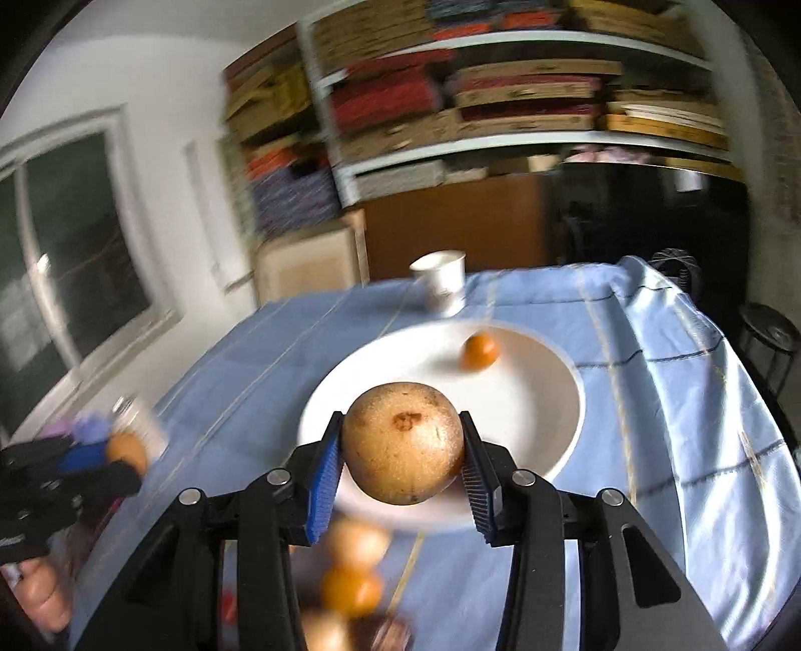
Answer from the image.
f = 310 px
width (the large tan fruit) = 42 mm.
